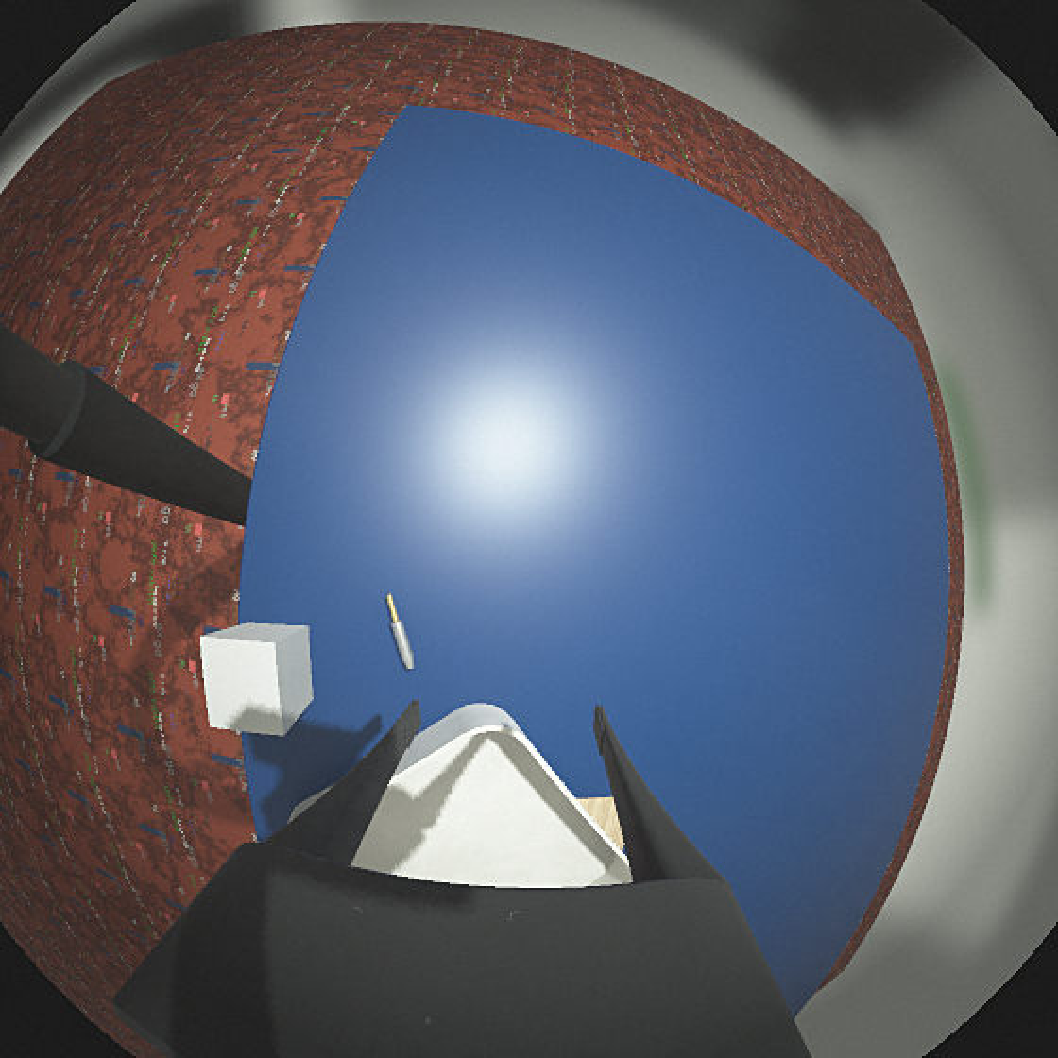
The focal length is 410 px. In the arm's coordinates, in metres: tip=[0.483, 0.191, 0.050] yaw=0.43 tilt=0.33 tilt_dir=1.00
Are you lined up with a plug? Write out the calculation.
Plug: at (401, 635)
Going straight down, the gripper lands at: (469, 660)
Offset right in the picture: about -0.045 m
Offset up in the picture: about 0.019 m
Picture right, in the arm's axes = (cos(yaw), sin(yaw)) = (cos(0.43), sin(0.43)) = (0.909, 0.417)
Picture up, in the arm's axes = (-sin(yaw), cos(yaw)) = (-0.417, 0.909)
Move = offset right * picture right + offset up * picture up = -0.045 * (0.909, 0.417) + 0.019 * (-0.417, 0.909) = (-0.049, -0.001) m
Goal = tip + move = (0.483, 0.191) + (-0.049, -0.001) = (0.434, 0.190) m
Distance to move = sqrt((-0.049)^2 + (-0.001)^2) = 0.049 m
Lined up (within 0.02 m)? 0.049 >= 0.02, so no
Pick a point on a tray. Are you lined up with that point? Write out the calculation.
Tray: at (484, 813)
Going straight down, the gripper lands at: (469, 660)
Offset right in the picture: about 0.009 m
Offset up in the picture: about -0.121 m
Picture right, in the arm's axes = (cos(yaw), sin(yaw)) = (cos(0.43), sin(0.43)) = (0.909, 0.417)
Picture up, in the arm's axes = (-sin(yaw), cos(yaw)) = (-0.417, 0.909)
Move = offset right * picture right + offset up * picture up = 0.009 * (0.909, 0.417) + (-0.121) * (-0.417, 0.909) = (0.059, -0.106) m
Goal = tip + move = (0.483, 0.191) + (0.059, -0.106) = (0.542, 0.085) m
Distance to move = sqrt(0.059^2 + (-0.106)^2) = 0.121 m
Lined up (within 0.02 m)? 0.121 >= 0.02, so no
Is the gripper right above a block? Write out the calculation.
Block: at (257, 677)
Going straight down, the gripper lands at: (469, 660)
Offset right in the picture: about -0.120 m
Offset up in the picture: about 0.001 m
Picture right, in the arm's axes = (cos(yaw), sin(yaw)) = (cos(0.43), sin(0.43)) = (0.909, 0.417)
Picture up, in the arm's axes = (-sin(yaw), cos(yaw)) = (-0.417, 0.909)
Move = offset right * picture right + offset up * picture up = -0.120 * (0.909, 0.417) + 0.001 * (-0.417, 0.909) = (-0.109, -0.049) m
Goal = tip + move = (0.483, 0.191) + (-0.109, -0.049) = (0.374, 0.142) m
Distance to move = sqrt((-0.109)^2 + (-0.049)^2) = 0.120 m
Lined up (within 0.02 m)? 0.120 >= 0.02, so no
